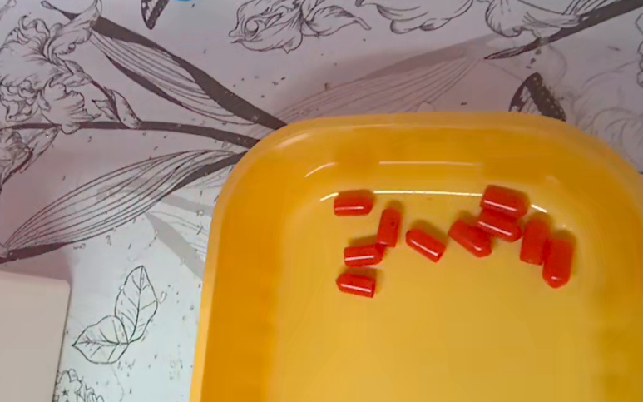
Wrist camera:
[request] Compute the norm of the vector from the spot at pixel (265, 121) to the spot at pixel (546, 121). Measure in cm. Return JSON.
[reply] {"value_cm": 15.2}
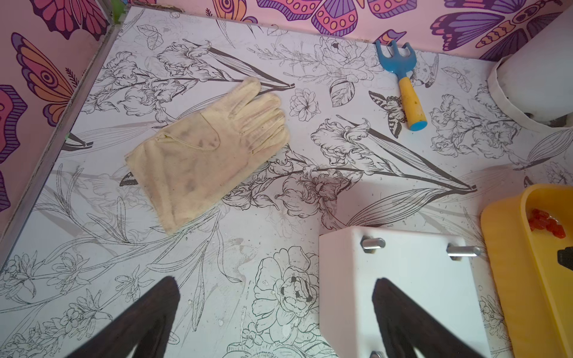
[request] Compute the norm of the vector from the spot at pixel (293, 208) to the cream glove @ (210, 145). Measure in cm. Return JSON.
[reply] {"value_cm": 15.2}
